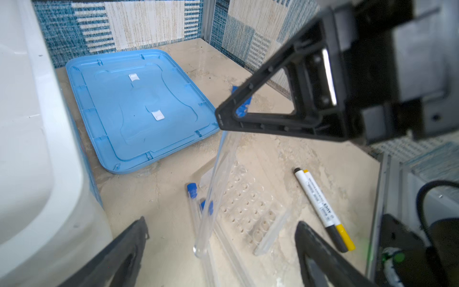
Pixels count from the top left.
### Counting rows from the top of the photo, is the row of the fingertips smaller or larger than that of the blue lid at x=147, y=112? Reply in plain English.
The row number is larger for the fingertips.

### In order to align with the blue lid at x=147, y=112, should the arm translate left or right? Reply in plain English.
Compared with the jaws, the blue lid at x=147, y=112 is off to the left.

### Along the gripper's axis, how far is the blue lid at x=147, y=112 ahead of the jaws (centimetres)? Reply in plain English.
Moving straight along its axis, the tool tip reaches the level of the blue lid at x=147, y=112 after 27.6 centimeters.

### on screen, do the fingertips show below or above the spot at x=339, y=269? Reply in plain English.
In the shot, the fingertips are above the spot at x=339, y=269.

